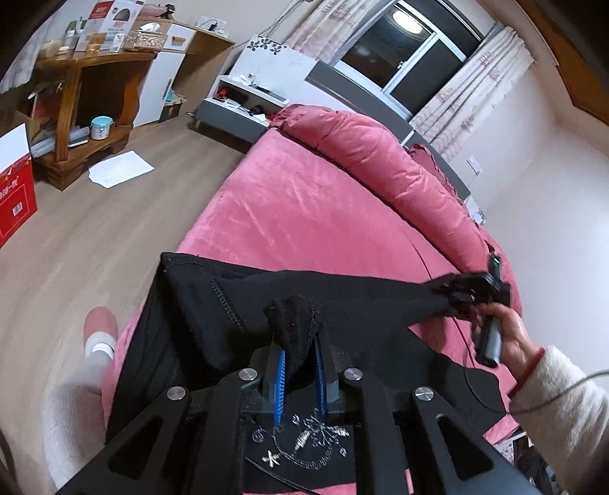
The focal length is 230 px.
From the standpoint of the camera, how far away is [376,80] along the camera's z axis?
148.8 cm

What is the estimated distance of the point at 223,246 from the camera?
0.27m

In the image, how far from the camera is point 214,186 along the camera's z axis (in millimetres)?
1112

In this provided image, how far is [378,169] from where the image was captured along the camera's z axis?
2.242 ft

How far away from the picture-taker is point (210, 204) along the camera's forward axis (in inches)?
13.11

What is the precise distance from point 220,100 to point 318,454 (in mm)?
1819

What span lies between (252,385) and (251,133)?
1.63 m

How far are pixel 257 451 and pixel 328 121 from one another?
76.3 cm

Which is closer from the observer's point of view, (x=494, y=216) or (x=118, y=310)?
(x=118, y=310)

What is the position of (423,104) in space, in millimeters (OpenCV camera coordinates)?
(1115, -1447, 1513)

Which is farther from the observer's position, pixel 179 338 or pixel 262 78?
pixel 262 78

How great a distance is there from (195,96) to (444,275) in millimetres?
2160

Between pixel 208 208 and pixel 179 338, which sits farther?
pixel 208 208

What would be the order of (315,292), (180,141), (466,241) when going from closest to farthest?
(315,292), (466,241), (180,141)

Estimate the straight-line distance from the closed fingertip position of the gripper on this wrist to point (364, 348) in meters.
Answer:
0.17

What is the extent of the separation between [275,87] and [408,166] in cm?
134.2

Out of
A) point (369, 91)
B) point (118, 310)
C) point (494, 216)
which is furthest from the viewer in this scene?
point (494, 216)

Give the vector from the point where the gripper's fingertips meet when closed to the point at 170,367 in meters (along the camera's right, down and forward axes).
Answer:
(-0.094, 0.040, 0.011)

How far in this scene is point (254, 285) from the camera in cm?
22.2

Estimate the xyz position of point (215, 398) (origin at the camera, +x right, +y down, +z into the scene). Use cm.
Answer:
(-2.6, 4.1, 6.0)

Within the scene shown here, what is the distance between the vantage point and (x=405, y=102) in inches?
61.16

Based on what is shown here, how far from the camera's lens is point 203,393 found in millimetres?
67

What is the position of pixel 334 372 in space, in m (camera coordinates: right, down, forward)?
(0.013, 0.038, 0.076)

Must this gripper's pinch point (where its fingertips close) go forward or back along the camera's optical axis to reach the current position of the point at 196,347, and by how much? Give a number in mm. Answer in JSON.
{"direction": "forward", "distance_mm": 28}

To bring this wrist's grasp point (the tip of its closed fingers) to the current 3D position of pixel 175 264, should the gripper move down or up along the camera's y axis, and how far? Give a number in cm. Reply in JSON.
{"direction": "up", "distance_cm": 3.6}

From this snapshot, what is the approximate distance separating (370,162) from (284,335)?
0.72 m

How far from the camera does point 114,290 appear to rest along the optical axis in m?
0.55
